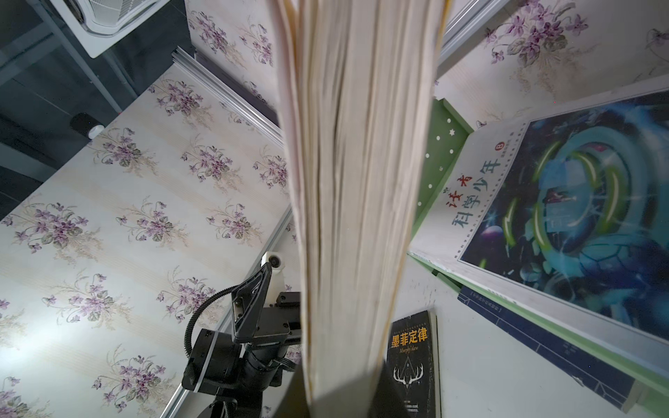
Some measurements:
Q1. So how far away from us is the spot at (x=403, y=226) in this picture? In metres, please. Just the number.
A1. 0.063

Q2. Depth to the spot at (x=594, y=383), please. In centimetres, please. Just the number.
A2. 20.8

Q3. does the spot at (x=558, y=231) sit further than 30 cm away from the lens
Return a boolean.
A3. false

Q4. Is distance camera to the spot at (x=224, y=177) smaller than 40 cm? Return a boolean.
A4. false

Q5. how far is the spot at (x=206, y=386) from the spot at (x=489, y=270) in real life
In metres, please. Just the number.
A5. 0.384

